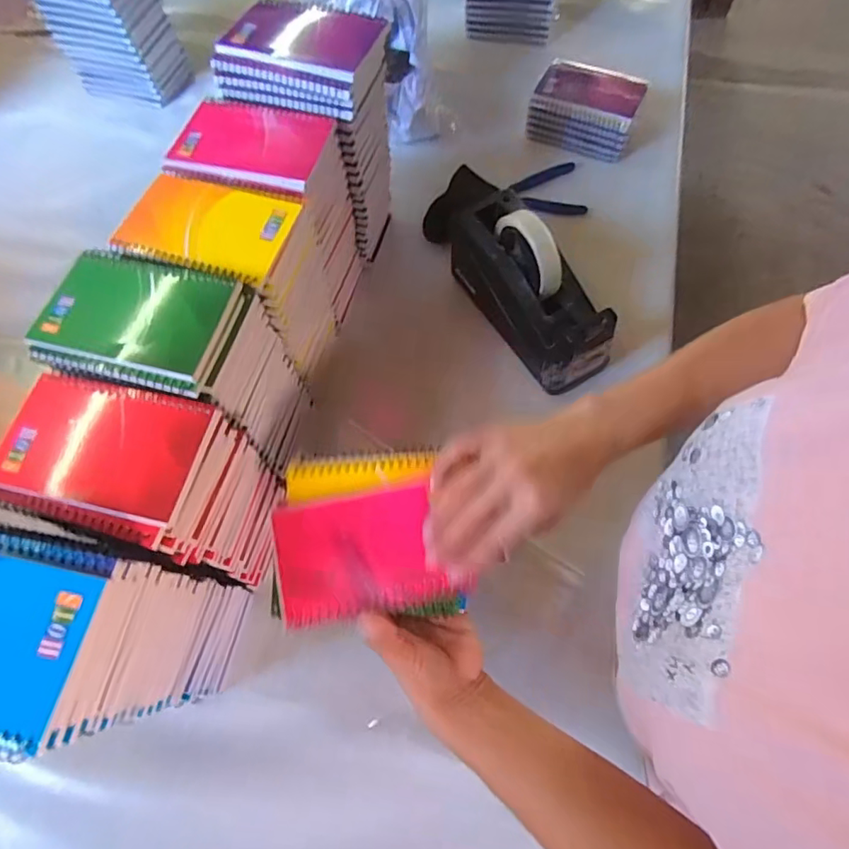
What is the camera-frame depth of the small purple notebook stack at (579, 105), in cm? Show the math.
Edge pixels: (533, 93), (633, 124)
Real span across the line of sight ≈ 13.9 cm
Apparent span = √((633 - 533)² + (124 - 93)²) = 105 px
Focal length ≈ 520 px
Distance = focal length × real span / apparent span = 520 × 13.9 / 105 = 68.8 cm
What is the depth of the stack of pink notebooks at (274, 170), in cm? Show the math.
Edge pixels: (190, 117), (361, 272)
Real span across the line of sight ≈ 23.8 cm
Apparent span = √((361 - 190)² + (272 - 117)²) = 231 px
Distance = focal length × real span / apparent span = 520 × 23.8 / 231 = 53.6 cm
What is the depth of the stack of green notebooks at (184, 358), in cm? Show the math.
Edge pixels: (57, 286), (307, 400)
Real span across the line of sight ≈ 23.2 cm
Apparent span = √((307 - 57)² + (400 - 286)²) = 275 px
Distance = focal length × real span / apparent span = 520 × 23.2 / 275 = 43.9 cm
